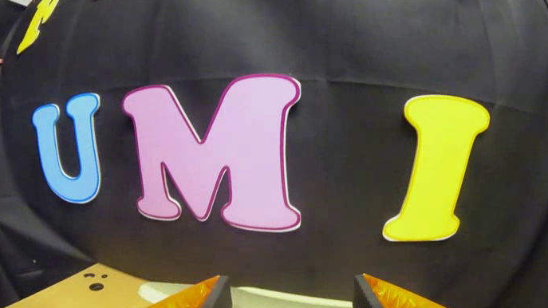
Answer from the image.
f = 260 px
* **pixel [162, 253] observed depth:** 54.1 centimetres
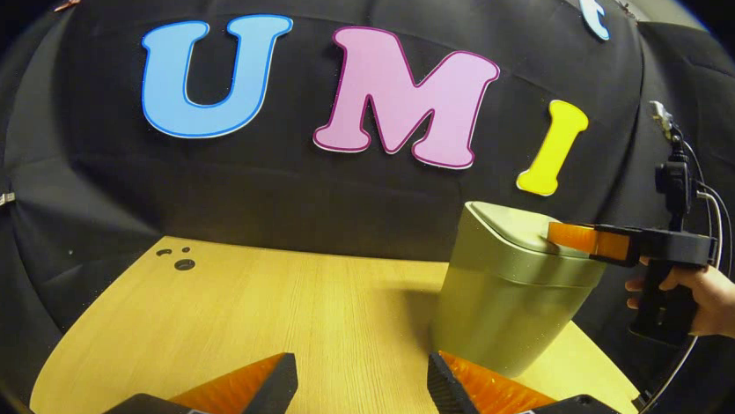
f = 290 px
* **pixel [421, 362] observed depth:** 41.2 centimetres
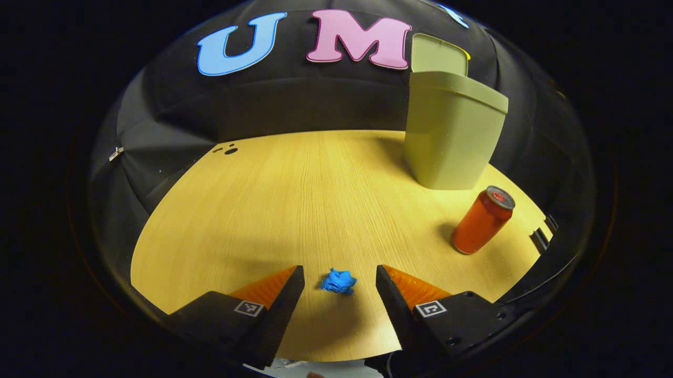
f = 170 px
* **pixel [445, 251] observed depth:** 21.0 centimetres
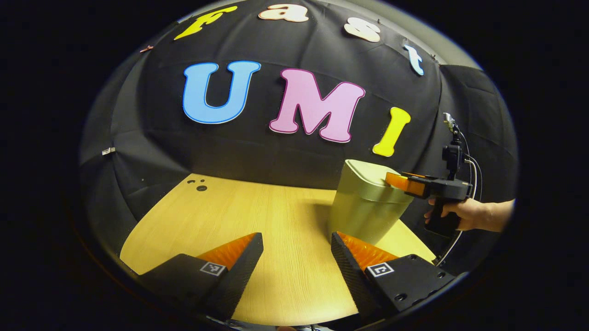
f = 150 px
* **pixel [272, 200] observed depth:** 63.6 centimetres
